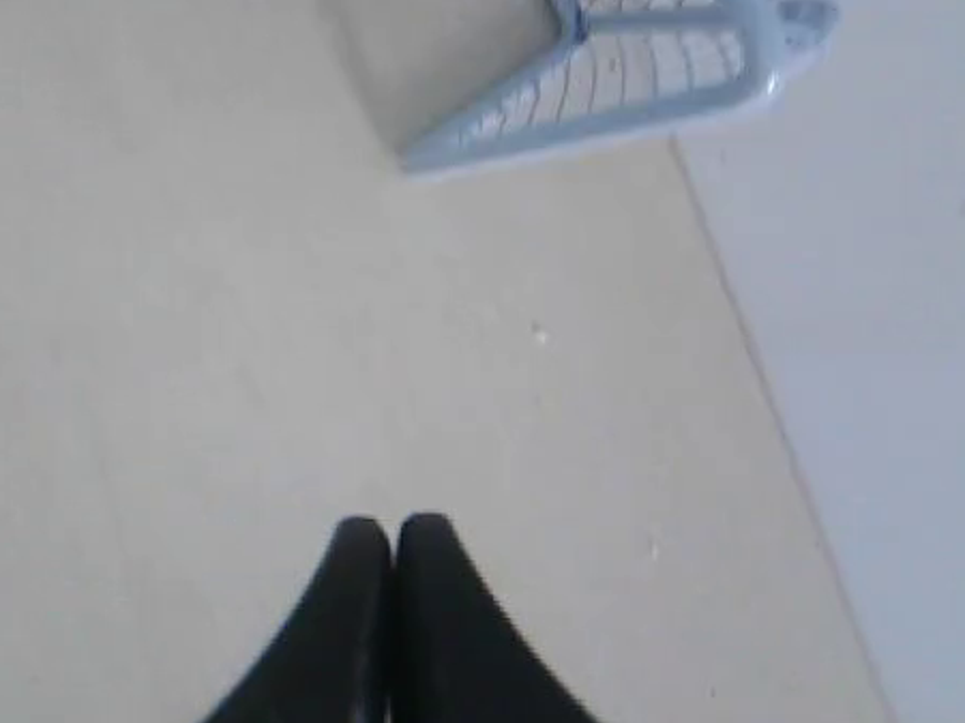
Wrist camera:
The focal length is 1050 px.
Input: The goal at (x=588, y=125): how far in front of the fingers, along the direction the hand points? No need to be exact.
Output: About 13cm.
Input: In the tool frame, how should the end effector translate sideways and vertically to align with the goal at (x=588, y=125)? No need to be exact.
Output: Move the gripper 4cm right and 3cm up.
